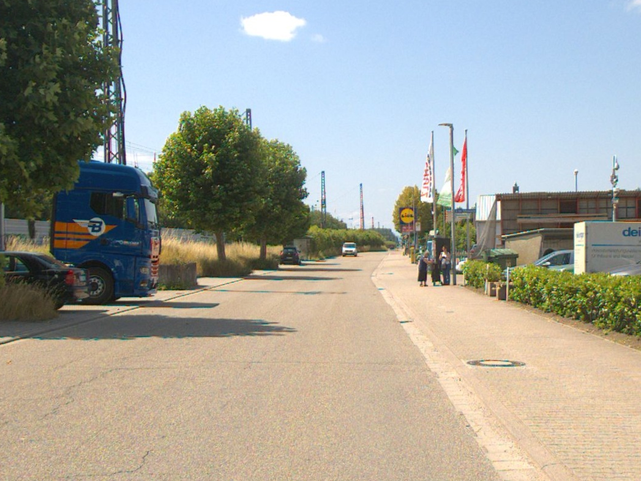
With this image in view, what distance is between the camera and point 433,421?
29.3ft

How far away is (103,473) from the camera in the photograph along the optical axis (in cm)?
687

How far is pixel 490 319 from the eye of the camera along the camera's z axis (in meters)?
21.1

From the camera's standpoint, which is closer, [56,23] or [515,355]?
[515,355]

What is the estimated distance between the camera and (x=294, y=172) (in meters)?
73.2

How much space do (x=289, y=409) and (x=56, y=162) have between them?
13.2 m

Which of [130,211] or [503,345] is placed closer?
[503,345]

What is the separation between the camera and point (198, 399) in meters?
10.2

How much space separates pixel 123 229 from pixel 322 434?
19964 mm

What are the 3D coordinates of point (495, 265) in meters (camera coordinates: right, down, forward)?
(6.09, 0.83, 34.07)

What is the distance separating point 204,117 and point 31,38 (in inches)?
1276

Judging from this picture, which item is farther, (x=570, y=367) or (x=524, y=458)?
(x=570, y=367)

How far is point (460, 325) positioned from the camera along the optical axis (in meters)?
19.7

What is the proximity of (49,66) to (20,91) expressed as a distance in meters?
1.20

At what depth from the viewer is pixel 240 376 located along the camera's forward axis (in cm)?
1206

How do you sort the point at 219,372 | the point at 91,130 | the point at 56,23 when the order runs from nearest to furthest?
1. the point at 219,372
2. the point at 56,23
3. the point at 91,130

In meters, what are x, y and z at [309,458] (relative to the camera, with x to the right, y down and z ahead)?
(-0.08, 1.54, 7.32)

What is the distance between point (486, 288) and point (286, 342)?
1816 cm

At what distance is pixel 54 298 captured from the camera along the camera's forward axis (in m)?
21.5

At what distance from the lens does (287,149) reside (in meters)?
74.2

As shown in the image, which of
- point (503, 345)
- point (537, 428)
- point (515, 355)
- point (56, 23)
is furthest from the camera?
point (56, 23)

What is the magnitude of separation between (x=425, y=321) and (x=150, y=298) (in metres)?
12.7

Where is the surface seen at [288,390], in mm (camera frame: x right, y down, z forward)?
(-354, 1574, 10933)
